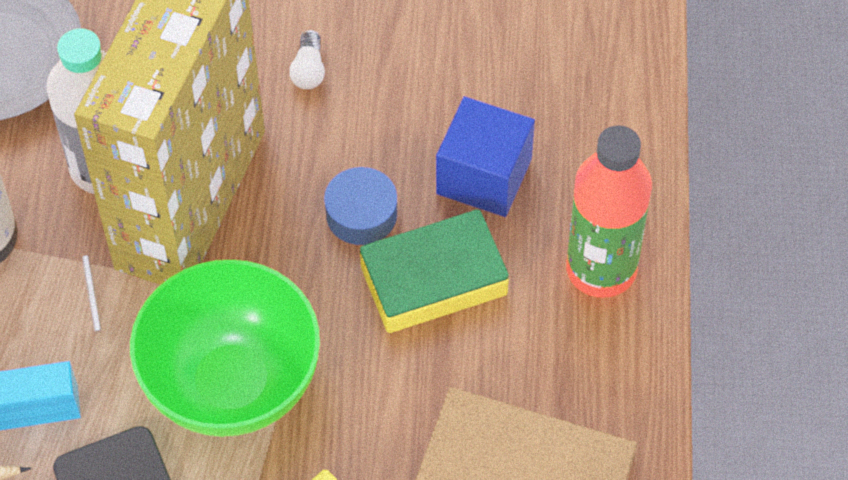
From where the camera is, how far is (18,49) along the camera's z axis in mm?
1694

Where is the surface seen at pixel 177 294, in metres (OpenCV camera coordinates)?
(-0.180, 0.040, 1.535)

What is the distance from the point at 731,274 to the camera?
94.98 inches

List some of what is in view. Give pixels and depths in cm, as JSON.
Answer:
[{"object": "bottle", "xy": [609, 215], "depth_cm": 148.0}]

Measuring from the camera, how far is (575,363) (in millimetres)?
1555

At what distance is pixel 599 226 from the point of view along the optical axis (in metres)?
1.50

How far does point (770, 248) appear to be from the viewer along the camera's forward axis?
95.65 inches

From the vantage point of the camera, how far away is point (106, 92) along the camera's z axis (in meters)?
1.42

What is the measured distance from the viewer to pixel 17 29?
1.70 metres

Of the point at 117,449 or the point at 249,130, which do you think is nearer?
the point at 117,449

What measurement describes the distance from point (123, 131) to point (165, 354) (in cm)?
20.5

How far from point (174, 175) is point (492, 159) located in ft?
0.82

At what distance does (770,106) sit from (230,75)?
1152 mm

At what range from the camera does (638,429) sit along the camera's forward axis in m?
1.53

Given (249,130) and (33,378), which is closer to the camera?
(33,378)

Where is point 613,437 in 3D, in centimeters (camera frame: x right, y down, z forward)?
(13.4, 14.0, 149.5)

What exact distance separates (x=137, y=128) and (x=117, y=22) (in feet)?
1.09
